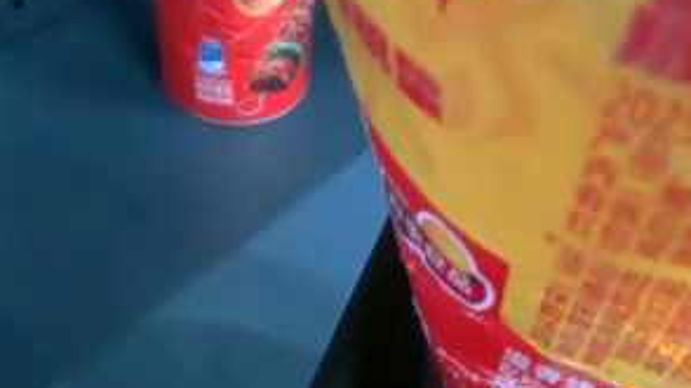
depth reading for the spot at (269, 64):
31 centimeters
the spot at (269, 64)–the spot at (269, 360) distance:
11 centimeters
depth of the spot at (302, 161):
32 centimeters
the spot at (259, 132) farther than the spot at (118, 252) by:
5 centimeters
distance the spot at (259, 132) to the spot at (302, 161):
2 centimeters
